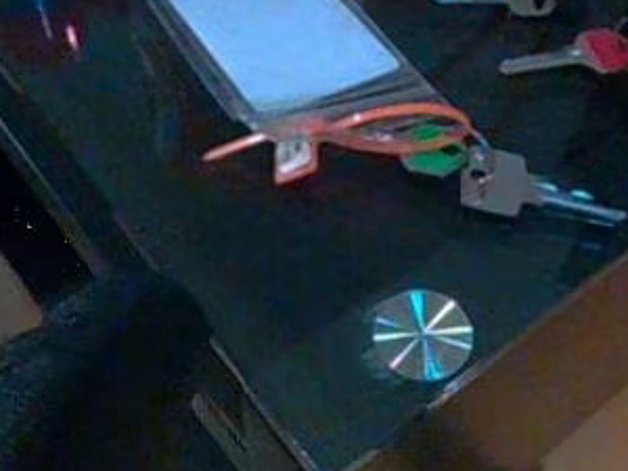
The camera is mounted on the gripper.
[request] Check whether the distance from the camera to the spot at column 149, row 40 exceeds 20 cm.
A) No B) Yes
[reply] B
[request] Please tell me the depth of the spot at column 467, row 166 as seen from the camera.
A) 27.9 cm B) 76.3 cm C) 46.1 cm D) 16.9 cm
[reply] A
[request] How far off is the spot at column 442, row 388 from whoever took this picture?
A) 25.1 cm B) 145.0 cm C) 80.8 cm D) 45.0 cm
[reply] A
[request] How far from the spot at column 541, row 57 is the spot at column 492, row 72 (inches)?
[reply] 0.7 in.
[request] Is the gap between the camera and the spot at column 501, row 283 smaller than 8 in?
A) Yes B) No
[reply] B
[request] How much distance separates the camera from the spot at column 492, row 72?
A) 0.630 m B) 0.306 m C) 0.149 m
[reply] B
